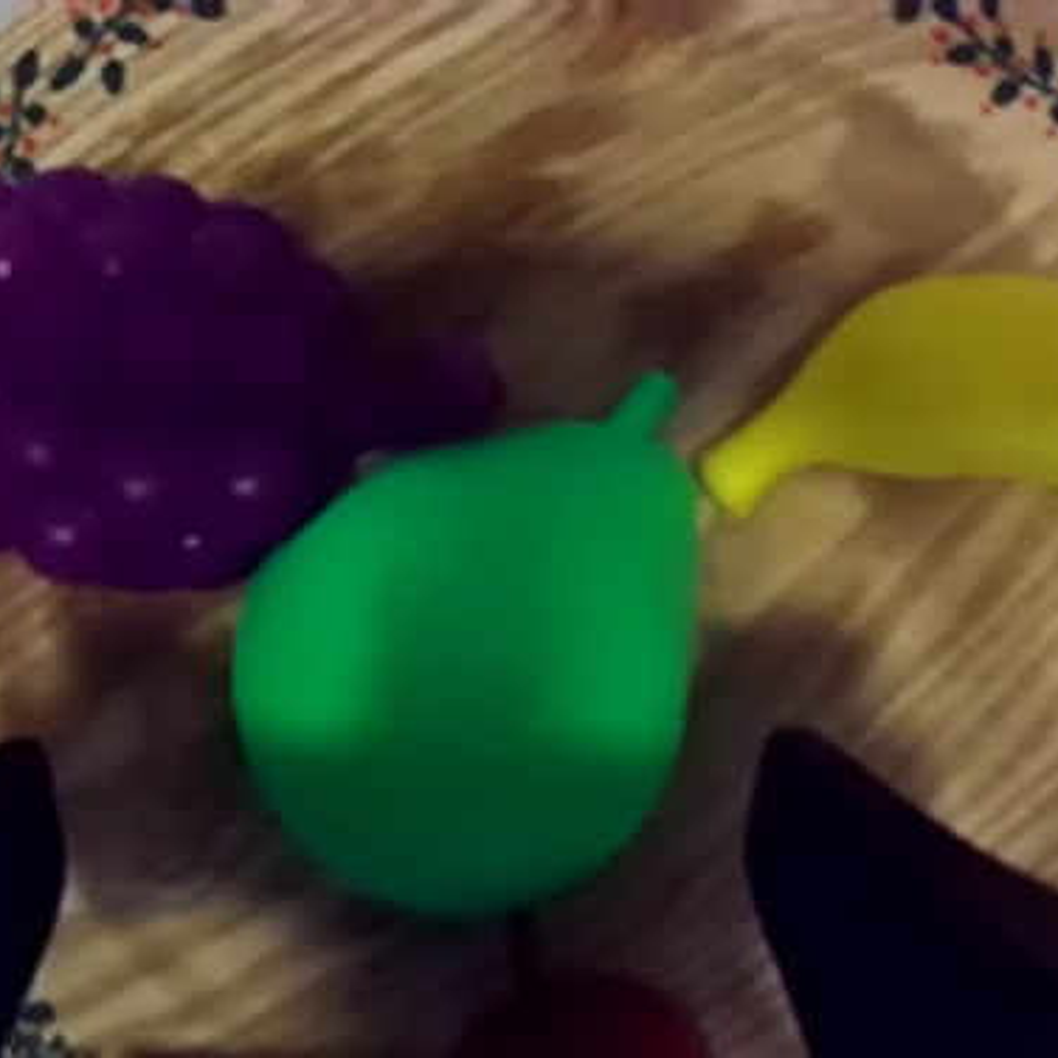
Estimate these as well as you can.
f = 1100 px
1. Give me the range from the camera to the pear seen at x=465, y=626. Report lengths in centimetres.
13.4 centimetres
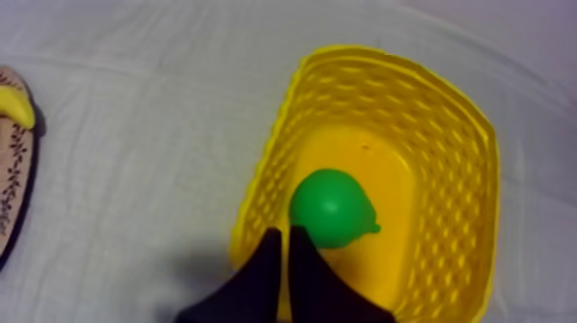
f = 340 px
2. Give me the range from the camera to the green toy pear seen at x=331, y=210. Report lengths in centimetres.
24.2 centimetres
